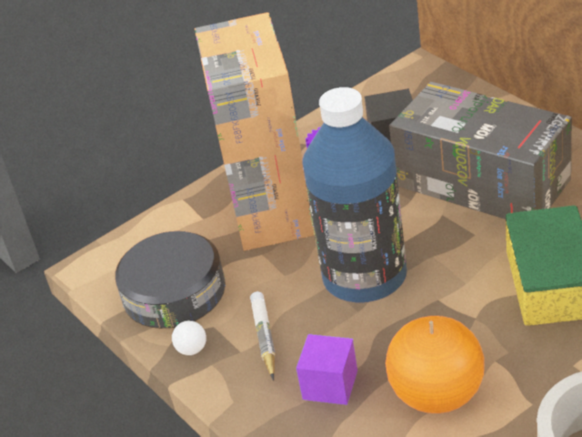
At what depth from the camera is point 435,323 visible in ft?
2.70

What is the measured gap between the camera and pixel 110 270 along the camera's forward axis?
1.01m

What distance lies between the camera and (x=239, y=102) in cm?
91.1

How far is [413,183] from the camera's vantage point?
1026mm

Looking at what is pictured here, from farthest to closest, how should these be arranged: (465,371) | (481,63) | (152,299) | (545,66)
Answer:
(481,63), (545,66), (152,299), (465,371)

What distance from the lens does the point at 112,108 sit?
254.7cm

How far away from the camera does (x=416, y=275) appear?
953 mm

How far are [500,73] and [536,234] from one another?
256 millimetres

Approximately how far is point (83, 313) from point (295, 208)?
0.20 m

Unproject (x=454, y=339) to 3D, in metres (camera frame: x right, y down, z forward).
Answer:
(0.111, 0.082, 0.812)

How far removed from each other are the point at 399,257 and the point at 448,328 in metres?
0.12

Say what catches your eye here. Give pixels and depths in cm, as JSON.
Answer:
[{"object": "block", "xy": [327, 369], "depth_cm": 84.4}]

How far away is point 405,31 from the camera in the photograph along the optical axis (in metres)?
2.62

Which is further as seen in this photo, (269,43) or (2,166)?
(2,166)

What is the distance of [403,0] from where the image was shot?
271.8 cm

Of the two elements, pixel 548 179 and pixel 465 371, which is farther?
pixel 548 179

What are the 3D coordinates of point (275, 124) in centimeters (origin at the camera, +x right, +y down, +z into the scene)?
(-1.2, -7.3, 93.0)

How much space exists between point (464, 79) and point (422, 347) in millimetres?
413
